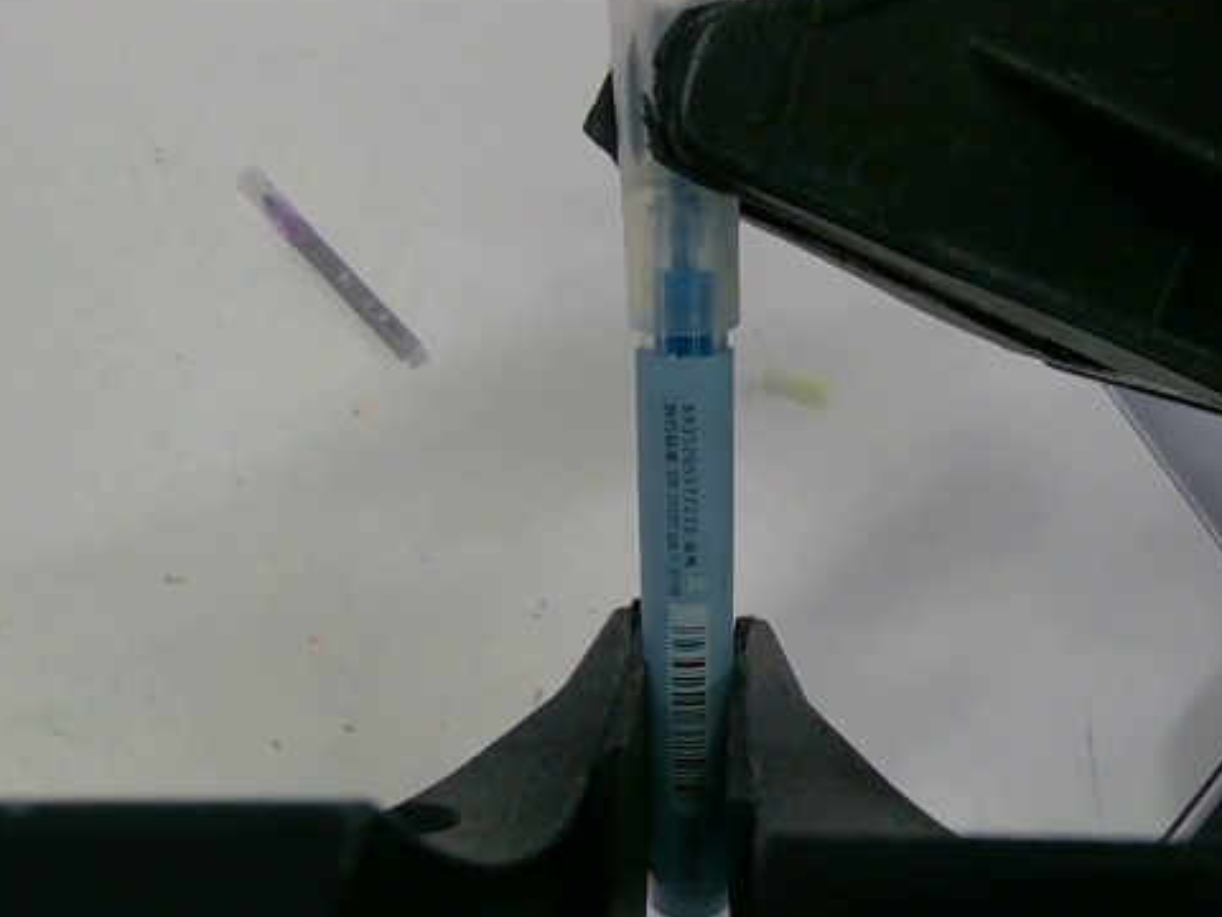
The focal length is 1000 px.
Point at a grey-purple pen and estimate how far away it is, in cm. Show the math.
Pixel: (334, 266)
Opposite edges: (242, 172), (422, 366)
Span in the image = √((422 − 242)² + (366 − 172)²) = 265 px
Physical span ≈ 12.8 cm
Distance = focal length × physical span ÷ span in the image = 1000 × 12.8 ÷ 265 = 48.3 cm
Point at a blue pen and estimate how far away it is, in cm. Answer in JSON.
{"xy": [686, 538], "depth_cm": 11.0}
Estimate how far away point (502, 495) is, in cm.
46.3
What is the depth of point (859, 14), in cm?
10.0
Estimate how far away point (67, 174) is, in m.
0.431
